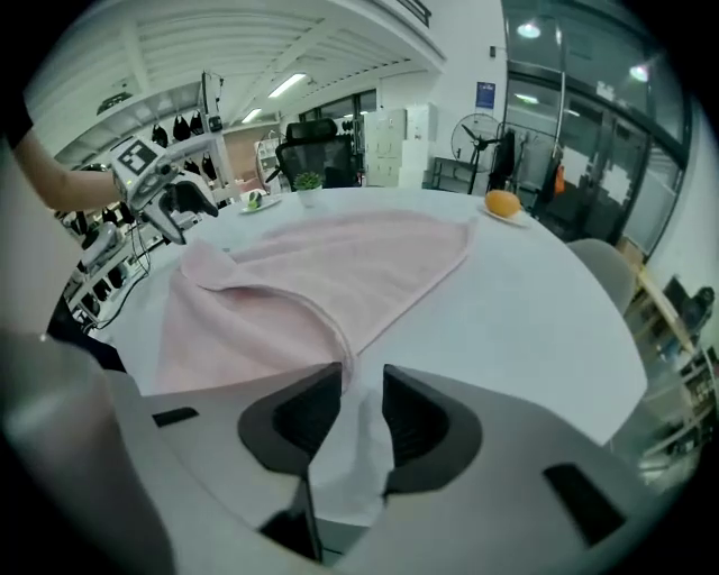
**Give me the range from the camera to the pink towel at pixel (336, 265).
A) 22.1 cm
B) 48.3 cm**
A)

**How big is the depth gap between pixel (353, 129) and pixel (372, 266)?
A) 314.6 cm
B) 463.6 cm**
A)

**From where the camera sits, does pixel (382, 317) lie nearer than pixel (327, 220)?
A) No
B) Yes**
B)

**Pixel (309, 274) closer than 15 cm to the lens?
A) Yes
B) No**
B)

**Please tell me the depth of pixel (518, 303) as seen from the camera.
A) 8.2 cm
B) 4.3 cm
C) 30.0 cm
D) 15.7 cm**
D)

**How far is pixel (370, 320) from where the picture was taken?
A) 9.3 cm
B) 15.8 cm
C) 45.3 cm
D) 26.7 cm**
B)

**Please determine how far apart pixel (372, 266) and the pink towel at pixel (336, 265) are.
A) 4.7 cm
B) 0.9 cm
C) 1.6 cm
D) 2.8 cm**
A)

